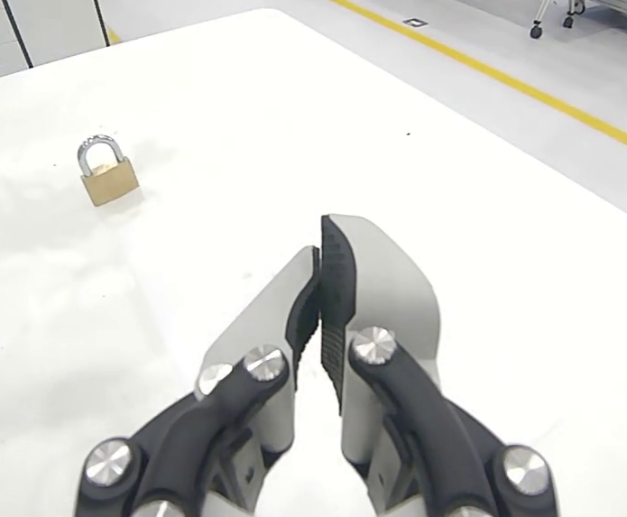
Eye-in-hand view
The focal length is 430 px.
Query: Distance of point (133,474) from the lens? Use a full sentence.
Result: Point (133,474) appears at a camera distance of 6.9 cm.
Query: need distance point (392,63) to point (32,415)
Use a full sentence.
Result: The 3D distance between point (392,63) and point (32,415) comes to 224.4 cm.
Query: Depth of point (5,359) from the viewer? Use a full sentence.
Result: Relative to the camera, point (5,359) sits at a depth of 29.2 cm.
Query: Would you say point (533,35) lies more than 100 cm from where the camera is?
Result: yes
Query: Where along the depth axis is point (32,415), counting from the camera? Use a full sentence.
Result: Point (32,415) appears at a camera distance of 26.6 cm.
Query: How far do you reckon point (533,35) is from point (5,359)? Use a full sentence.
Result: Point (533,35) and point (5,359) sit about 281.4 cm from each other.
